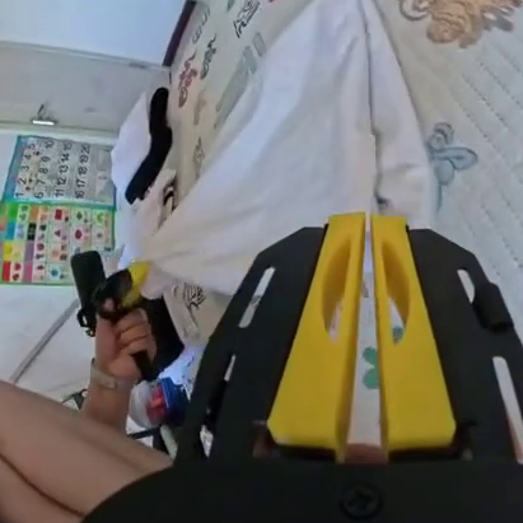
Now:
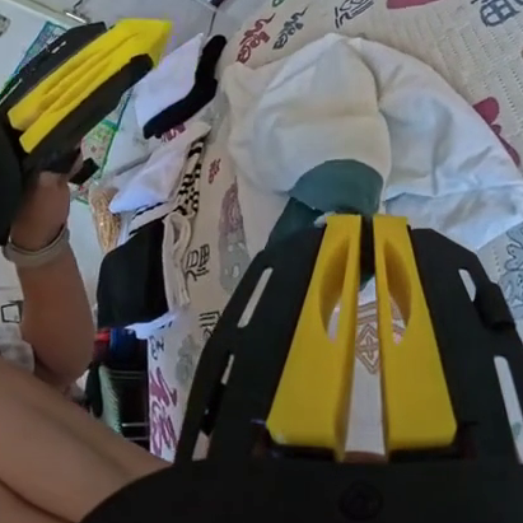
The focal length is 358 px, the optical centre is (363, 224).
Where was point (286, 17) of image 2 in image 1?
[204, 48]
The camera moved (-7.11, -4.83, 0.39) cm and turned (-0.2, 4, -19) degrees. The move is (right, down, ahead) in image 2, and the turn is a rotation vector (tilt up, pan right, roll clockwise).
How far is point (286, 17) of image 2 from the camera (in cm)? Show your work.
Same point in image 1: (204, 48)
Lens distortion: too large to triangulate
Estimated depth ~ 51.7 cm
